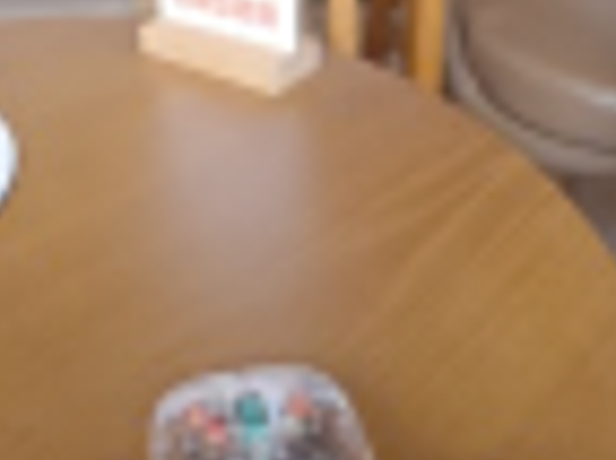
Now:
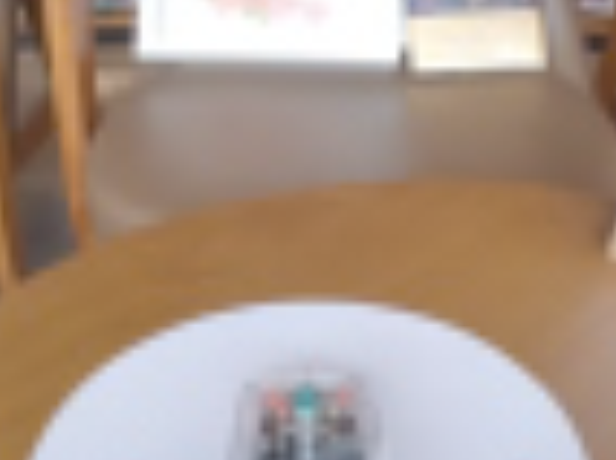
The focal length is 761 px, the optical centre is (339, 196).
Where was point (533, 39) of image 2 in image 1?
out of view
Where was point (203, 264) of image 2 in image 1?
out of view
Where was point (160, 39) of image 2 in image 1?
out of view
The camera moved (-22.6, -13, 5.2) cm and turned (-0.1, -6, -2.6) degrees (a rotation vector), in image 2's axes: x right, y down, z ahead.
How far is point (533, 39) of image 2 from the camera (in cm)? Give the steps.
Match in image 1: out of view, so can't triangulate
Estimated depth ≈ 83.4 cm
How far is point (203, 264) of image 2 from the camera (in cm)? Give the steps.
Match in image 1: out of view, so can't triangulate
Estimated depth ≈ 41.4 cm
